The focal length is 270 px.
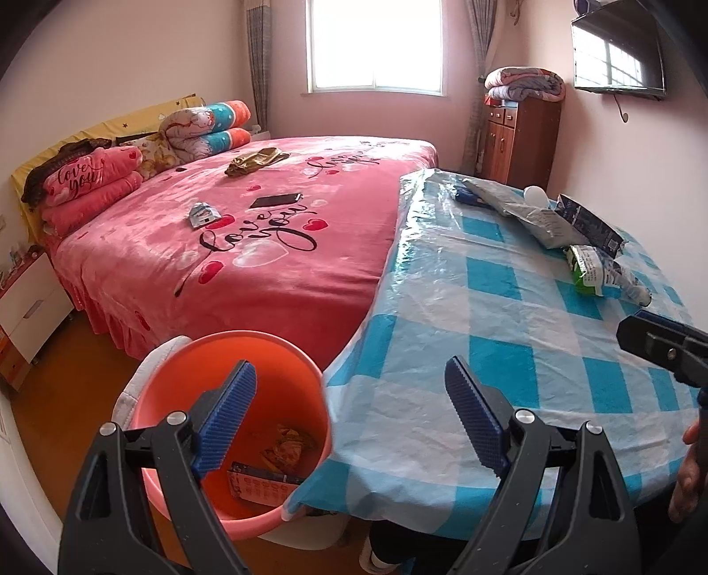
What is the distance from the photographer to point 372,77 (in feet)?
7.153

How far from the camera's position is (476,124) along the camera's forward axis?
2.035m

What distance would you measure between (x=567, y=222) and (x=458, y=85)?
102.15 inches

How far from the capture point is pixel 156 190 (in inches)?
41.19

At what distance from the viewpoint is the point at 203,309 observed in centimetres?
41.1

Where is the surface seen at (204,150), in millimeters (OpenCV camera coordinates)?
(-1020, -976, 1527)

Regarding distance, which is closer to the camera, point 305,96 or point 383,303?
point 383,303

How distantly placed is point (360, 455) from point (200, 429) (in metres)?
0.087

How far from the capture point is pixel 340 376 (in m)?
0.188

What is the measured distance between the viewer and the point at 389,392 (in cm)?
15.1

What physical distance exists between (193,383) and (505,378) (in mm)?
324

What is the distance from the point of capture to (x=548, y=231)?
0.260 m

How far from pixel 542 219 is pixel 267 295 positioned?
1.284 ft

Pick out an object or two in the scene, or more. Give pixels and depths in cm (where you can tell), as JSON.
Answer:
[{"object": "table", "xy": [443, 398]}, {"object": "orange bucket", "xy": [186, 354], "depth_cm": 26.4}, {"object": "flat printed box", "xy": [261, 482], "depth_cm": 30.6}, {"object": "crumpled wrapper", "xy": [288, 447], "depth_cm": 36.2}]

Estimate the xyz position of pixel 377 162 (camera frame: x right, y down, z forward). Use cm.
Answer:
(10.7, -48.7, 95.8)

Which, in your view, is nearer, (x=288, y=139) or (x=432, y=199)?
(x=432, y=199)

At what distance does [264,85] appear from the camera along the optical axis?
2274 millimetres
